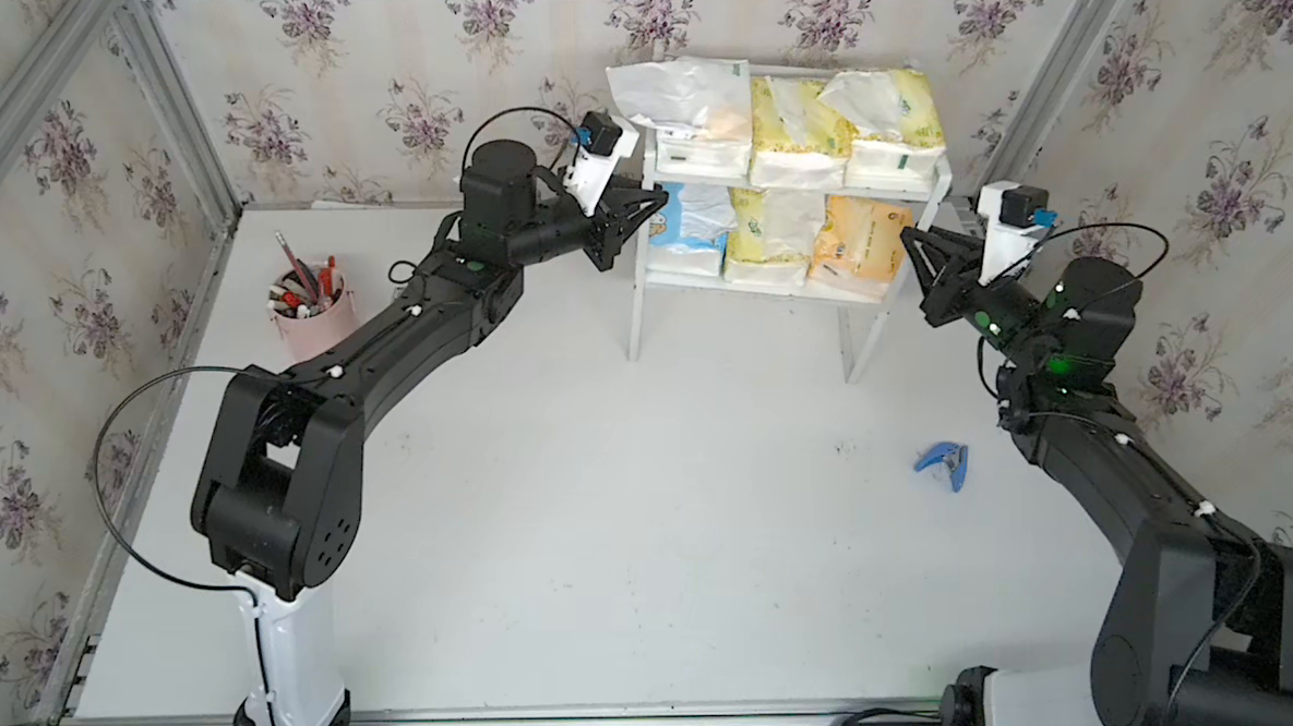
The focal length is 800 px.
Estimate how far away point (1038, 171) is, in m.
1.167
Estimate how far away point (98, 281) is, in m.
0.953
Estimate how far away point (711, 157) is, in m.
0.767
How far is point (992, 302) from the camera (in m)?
0.733
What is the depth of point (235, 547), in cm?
52.0
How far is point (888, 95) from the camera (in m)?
0.806
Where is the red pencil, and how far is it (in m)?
(300, 265), 0.994 m
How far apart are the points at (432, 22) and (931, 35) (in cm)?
66.4
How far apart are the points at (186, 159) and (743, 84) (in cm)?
80.5
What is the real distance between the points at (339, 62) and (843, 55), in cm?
68.3
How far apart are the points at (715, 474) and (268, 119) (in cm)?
78.5
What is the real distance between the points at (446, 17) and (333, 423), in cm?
68.6
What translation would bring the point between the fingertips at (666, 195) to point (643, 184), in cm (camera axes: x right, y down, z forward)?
-2.5, -0.9, -2.0
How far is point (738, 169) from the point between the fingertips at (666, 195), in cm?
8.3
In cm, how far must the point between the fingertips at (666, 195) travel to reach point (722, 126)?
9.5
